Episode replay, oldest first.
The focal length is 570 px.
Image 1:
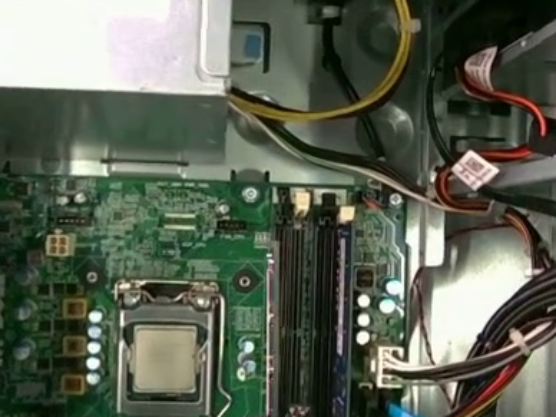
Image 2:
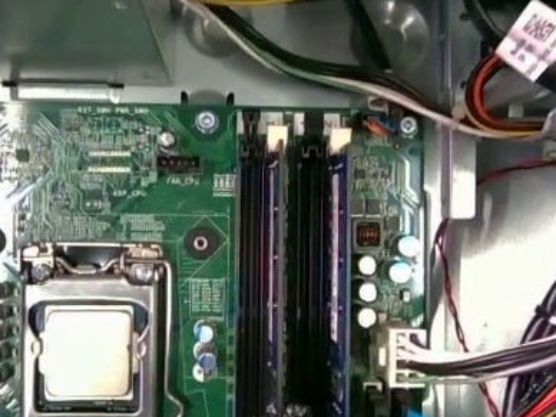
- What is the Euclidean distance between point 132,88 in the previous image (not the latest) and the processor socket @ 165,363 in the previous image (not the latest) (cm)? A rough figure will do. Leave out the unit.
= 17
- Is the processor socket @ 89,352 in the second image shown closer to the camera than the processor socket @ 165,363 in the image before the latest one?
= Yes
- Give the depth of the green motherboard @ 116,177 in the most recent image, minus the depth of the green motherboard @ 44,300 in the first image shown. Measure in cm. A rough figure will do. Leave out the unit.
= -7
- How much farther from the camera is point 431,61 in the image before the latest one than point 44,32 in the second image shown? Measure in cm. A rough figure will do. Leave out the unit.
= 15
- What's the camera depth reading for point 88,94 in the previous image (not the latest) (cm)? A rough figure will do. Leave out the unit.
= 14
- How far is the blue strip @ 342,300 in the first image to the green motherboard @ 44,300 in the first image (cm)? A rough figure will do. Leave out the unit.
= 14
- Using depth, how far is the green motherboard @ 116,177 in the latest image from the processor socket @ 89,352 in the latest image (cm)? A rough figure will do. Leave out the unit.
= 6
